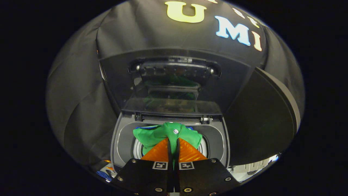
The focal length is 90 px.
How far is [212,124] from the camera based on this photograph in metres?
0.28

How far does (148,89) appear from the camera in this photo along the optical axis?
0.20 metres

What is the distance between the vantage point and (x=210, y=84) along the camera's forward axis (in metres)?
0.19

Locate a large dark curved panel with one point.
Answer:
(260, 119)

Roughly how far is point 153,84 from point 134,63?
0.07 meters

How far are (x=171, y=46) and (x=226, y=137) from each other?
25.56 inches

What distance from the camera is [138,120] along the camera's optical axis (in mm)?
277

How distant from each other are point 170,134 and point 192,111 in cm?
15.1

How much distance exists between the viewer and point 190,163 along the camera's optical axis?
62 millimetres

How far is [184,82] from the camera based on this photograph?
0.18 metres

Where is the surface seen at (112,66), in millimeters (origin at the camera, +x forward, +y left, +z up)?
(151, 145, 91)

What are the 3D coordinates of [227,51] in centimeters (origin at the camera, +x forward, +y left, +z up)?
(52.8, -42.2, 47.9)

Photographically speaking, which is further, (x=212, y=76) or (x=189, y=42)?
(x=189, y=42)

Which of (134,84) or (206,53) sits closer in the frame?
(206,53)

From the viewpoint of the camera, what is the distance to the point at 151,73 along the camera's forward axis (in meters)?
0.17

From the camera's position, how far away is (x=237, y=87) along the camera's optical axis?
0.641 feet

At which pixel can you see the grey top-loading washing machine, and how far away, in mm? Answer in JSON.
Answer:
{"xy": [123, 138], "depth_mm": 235}

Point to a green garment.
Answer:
[152,134]

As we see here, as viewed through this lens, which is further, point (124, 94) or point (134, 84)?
point (124, 94)

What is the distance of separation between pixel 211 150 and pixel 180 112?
20.5 centimetres
